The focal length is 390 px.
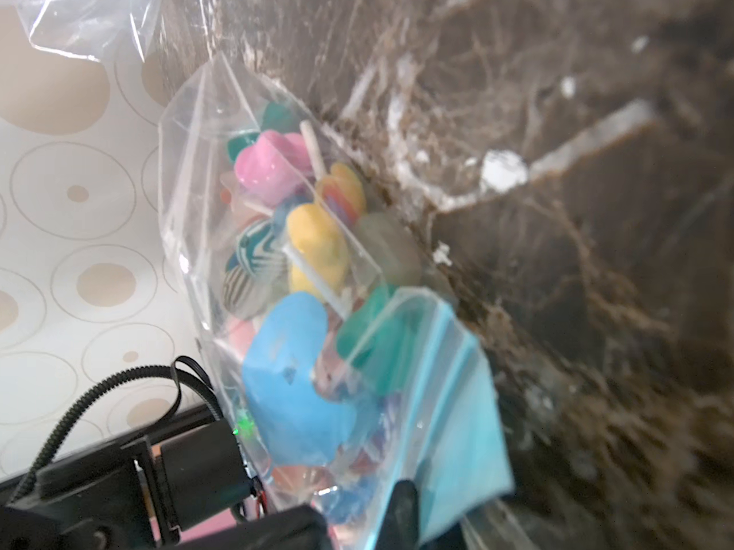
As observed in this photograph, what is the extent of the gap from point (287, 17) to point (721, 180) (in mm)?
123

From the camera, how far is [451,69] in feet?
0.22

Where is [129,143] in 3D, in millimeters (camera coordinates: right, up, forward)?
(-261, 137, 474)

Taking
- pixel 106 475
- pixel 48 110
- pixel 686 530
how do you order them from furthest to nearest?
pixel 48 110
pixel 106 475
pixel 686 530

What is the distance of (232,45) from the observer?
177 mm

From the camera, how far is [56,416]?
22.56 inches

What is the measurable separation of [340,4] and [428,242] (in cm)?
5.9

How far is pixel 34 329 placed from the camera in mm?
513

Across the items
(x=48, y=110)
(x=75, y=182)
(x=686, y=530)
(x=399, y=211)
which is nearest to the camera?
(x=686, y=530)

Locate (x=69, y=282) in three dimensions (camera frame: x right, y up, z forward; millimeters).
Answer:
(-345, -8, 508)

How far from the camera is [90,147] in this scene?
0.46m

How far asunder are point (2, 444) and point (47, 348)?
0.14 meters

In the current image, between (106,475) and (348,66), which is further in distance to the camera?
(106,475)

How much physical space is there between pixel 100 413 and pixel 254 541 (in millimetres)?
618

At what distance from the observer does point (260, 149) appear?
0.384ft

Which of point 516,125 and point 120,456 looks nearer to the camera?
point 516,125

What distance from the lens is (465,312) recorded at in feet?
0.25

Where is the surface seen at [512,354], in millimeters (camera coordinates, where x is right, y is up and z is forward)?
(27, -14, 68)

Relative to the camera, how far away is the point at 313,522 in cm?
10.1

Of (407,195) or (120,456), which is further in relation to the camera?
(120,456)

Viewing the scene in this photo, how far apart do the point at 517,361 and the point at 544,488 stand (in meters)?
0.02

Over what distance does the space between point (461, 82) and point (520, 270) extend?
32mm

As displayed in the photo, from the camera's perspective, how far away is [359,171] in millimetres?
103
